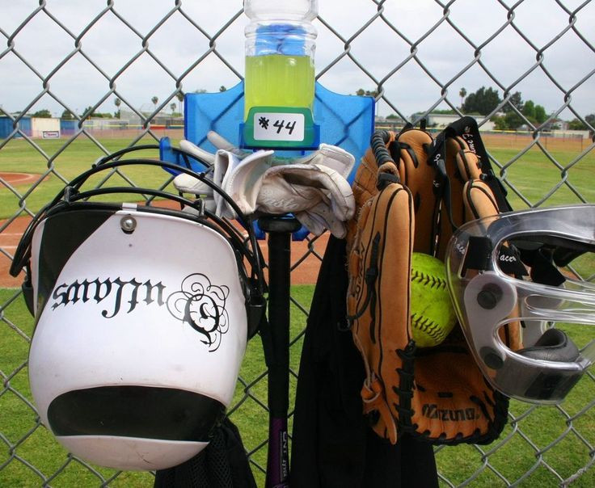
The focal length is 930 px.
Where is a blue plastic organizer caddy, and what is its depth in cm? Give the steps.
Position in the image: (229, 117)
Endpoints: (159, 141), (373, 124)
Span in pixels = √((373 - 159)² + (141 - 124)²) = 215 px
Physical span ≈ 25.7 cm
Depth = focal length · physical span / span in pixels = 930 · 25.7 / 215 = 111.2 cm
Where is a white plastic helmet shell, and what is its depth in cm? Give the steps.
Position in the image: (133, 334)
Endpoints: (126, 208), (141, 469)
Span in pixels = √((141 - 126)² + (469 - 208)²) = 261 px
Physical span ≈ 25.4 cm
Depth = focal length · physical span / span in pixels = 930 · 25.4 / 261 = 90.5 cm
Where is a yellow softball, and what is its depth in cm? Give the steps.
Position in the image: (430, 301)
Endpoints: (426, 254), (433, 345)
Span in pixels = √((433 - 426)² + (345 - 254)²) = 91 px
Physical span ≈ 9.5 cm
Depth = focal length · physical span / span in pixels = 930 · 9.5 / 91 = 97.1 cm
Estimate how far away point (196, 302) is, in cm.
91.0
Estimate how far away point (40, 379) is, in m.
0.90
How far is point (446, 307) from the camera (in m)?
0.97
